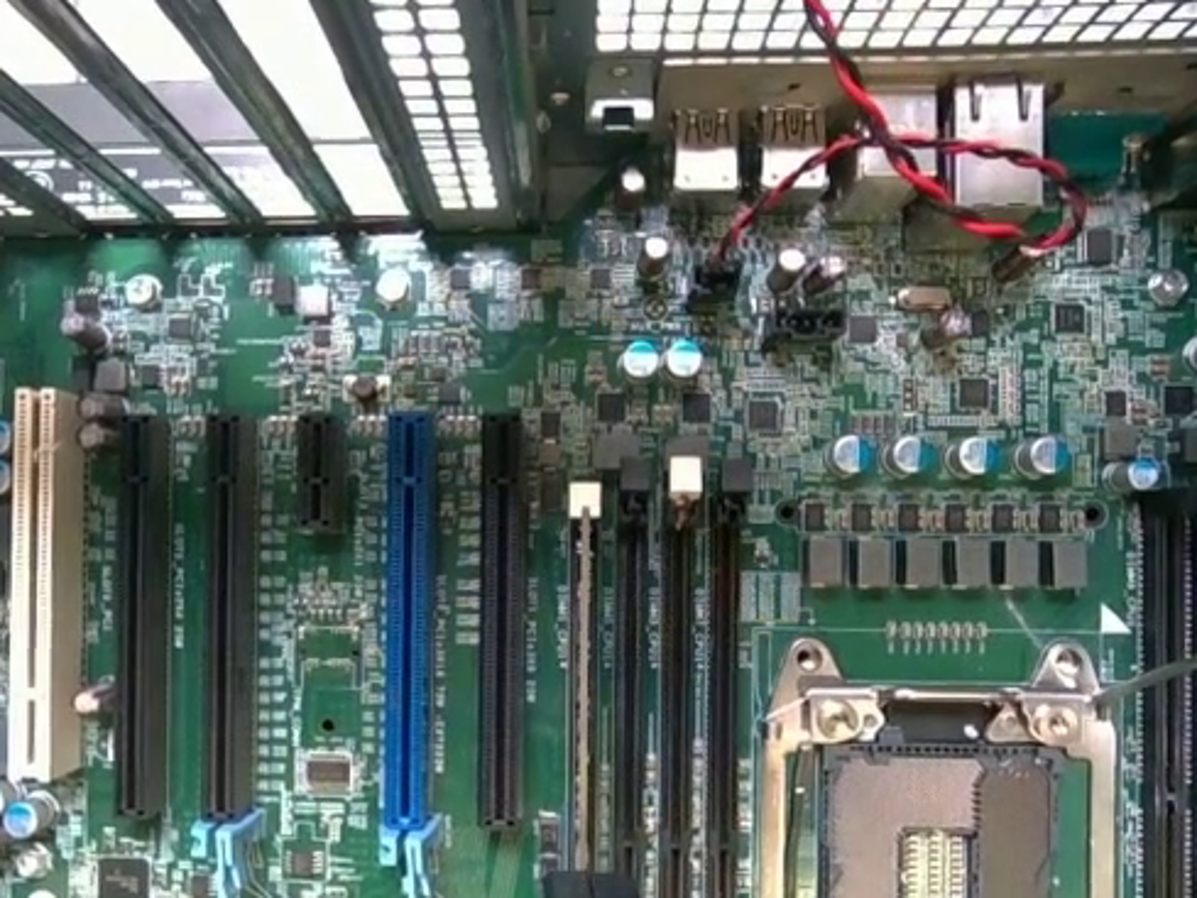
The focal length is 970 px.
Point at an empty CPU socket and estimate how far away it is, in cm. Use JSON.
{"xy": [933, 862], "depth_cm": 21.0}
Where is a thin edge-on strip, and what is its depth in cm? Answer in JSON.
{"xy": [583, 654], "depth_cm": 21.2}
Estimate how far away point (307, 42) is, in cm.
14.3
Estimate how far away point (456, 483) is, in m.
0.219
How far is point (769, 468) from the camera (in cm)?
21.5
